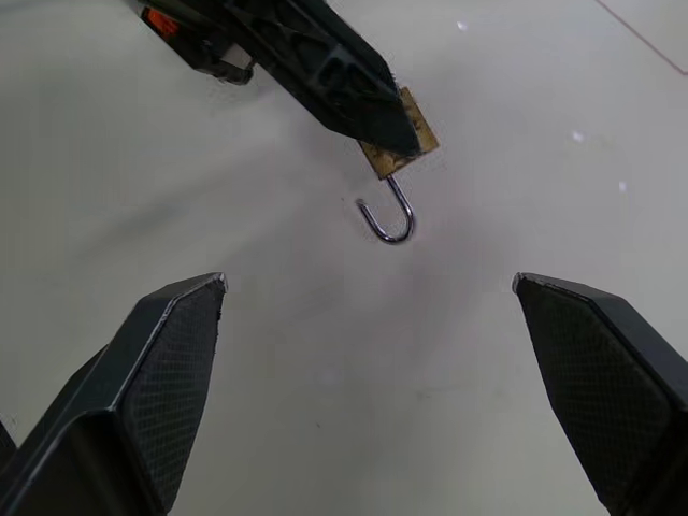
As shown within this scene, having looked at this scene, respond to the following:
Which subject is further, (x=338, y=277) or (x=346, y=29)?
(x=338, y=277)

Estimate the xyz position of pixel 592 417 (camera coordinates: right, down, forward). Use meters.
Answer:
(0.044, 0.027, 0.072)

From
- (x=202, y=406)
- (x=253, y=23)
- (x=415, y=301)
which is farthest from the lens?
(x=415, y=301)

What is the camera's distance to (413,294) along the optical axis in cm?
16.4

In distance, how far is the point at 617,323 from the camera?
69 mm

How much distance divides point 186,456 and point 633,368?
7.5 centimetres

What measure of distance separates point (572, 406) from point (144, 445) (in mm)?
74

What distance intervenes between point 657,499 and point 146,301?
0.284 ft

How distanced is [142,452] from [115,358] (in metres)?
0.014

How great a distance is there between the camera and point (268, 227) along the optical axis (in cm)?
17.4

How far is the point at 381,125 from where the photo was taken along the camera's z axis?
0.435ft

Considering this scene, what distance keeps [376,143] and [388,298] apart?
0.195 feet

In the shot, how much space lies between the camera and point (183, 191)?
176 mm

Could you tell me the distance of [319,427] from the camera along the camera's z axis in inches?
5.13

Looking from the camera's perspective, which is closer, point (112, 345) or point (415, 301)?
point (112, 345)

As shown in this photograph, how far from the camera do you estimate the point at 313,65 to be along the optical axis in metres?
0.122

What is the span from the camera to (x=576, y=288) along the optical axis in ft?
0.270

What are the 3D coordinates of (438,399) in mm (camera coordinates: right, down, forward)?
(33, 47, 141)

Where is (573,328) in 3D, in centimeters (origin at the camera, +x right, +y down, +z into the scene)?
(4.4, 1.3, 7.9)

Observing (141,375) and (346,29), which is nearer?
(141,375)

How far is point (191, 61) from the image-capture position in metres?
0.152

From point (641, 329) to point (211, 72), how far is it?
6.03 inches

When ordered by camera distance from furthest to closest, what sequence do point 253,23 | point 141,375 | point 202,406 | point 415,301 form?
point 415,301, point 253,23, point 202,406, point 141,375
